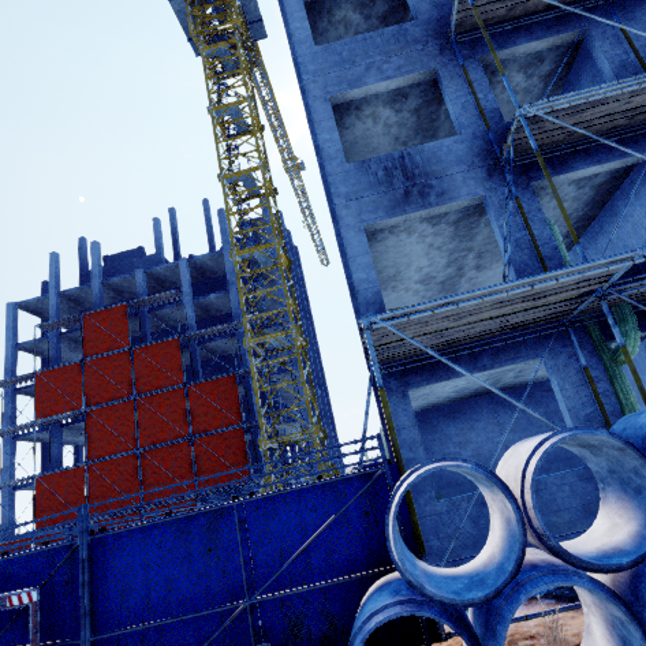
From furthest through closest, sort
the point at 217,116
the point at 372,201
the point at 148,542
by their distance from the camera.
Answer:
the point at 217,116 → the point at 372,201 → the point at 148,542

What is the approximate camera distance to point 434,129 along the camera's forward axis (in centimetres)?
1413

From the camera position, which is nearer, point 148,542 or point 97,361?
point 148,542

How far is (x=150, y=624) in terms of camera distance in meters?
5.21

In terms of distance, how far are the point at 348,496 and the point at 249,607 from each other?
5.56ft

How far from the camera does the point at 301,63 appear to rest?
12.2 meters

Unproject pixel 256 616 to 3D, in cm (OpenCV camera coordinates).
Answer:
(-77, 347, 510)

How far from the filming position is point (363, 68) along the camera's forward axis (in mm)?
11795

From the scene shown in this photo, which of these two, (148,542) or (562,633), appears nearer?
(562,633)

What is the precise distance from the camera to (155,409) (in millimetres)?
33314

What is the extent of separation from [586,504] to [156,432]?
1206 inches

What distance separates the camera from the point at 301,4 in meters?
12.9

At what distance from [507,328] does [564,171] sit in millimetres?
4446

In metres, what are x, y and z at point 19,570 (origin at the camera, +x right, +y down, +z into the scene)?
(-4.16, 3.42, 6.23)

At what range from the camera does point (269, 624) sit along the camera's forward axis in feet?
16.6

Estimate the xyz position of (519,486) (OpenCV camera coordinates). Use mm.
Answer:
(1810, 1505, 3841)

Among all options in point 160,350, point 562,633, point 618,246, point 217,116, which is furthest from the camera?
point 160,350

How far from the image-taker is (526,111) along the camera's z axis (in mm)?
8517

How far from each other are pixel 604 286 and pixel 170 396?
3157 cm

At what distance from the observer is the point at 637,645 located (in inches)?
126

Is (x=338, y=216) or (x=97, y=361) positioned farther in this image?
(x=97, y=361)

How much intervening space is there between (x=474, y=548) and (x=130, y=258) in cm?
5022

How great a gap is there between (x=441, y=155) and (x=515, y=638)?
9664mm
